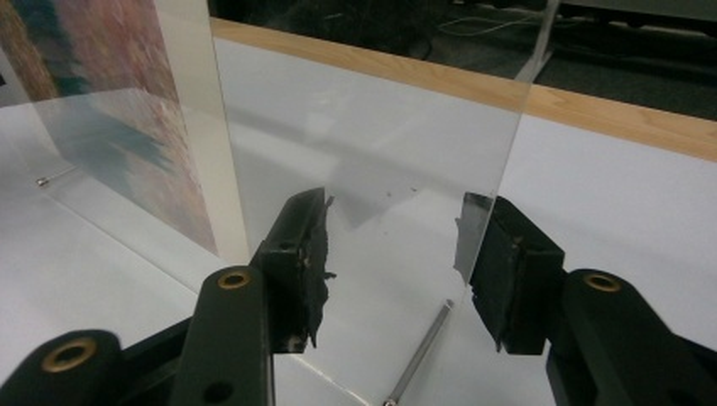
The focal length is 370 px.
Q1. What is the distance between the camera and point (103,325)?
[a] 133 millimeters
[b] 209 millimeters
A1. [b]

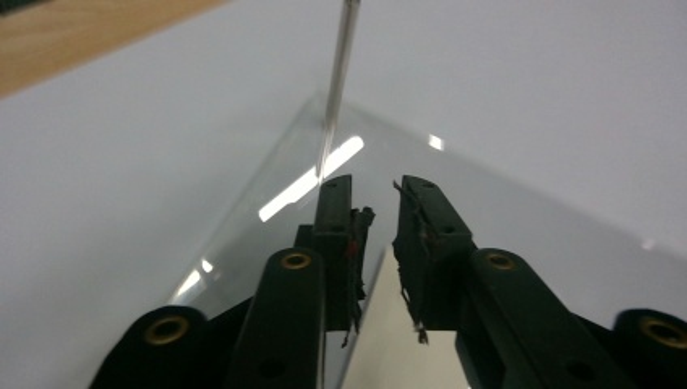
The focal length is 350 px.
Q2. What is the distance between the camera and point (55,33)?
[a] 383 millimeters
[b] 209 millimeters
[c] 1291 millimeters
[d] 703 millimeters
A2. [b]

